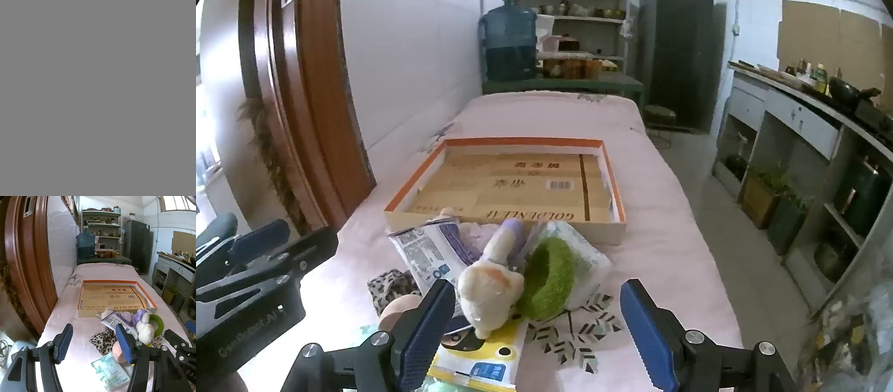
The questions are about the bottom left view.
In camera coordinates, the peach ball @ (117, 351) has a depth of 0.15 m.
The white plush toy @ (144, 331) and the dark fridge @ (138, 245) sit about 2.43 m from each other.
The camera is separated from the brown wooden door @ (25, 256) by 0.20 m.
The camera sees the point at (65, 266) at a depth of 0.55 m.
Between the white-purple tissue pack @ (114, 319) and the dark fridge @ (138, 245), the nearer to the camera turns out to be the white-purple tissue pack.
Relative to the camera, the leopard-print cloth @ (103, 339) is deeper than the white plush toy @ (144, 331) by 0.04 m.
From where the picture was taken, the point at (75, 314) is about 0.31 m away.
